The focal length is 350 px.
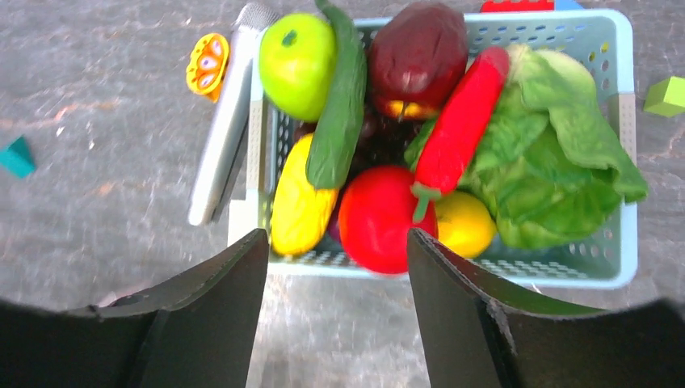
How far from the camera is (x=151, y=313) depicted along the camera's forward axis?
0.197 ft

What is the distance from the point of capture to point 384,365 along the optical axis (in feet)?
1.147

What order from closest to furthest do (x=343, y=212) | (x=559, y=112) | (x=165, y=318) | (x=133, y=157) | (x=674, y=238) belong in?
(x=165, y=318) < (x=559, y=112) < (x=343, y=212) < (x=674, y=238) < (x=133, y=157)

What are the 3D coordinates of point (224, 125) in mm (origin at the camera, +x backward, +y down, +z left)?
(-357, -71, 119)

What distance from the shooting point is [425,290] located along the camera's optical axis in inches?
4.54

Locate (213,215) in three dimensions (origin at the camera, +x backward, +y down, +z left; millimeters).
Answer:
(-384, 22, 140)

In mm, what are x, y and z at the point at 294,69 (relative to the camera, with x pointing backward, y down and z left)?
(-253, -91, 34)

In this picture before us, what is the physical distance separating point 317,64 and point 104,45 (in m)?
0.329

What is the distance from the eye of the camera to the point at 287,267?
11.19 inches

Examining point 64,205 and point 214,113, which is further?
point 64,205

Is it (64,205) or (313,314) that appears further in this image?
(64,205)

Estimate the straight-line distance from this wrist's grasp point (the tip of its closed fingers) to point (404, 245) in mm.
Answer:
92

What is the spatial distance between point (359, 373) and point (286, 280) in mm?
120

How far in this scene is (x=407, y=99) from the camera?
0.242m

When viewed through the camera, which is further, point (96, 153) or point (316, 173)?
point (96, 153)

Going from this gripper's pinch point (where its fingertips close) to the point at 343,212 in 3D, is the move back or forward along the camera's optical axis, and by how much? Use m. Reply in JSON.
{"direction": "forward", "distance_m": 0.103}

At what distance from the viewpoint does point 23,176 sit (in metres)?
0.421

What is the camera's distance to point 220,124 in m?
0.357

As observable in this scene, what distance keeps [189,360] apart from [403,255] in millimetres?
177

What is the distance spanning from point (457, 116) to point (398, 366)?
25.6cm

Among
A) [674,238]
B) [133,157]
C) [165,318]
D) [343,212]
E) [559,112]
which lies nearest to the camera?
[165,318]

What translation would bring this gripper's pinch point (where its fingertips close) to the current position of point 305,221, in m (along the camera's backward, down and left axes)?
(-0.129, 0.004, 0.026)

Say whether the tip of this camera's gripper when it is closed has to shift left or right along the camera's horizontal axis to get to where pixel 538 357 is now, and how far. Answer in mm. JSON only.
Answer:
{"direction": "right", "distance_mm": 33}

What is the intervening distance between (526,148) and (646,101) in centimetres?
22.0

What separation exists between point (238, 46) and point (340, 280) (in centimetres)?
25.9

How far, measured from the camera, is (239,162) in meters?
0.384

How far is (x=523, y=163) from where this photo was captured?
8.53 inches
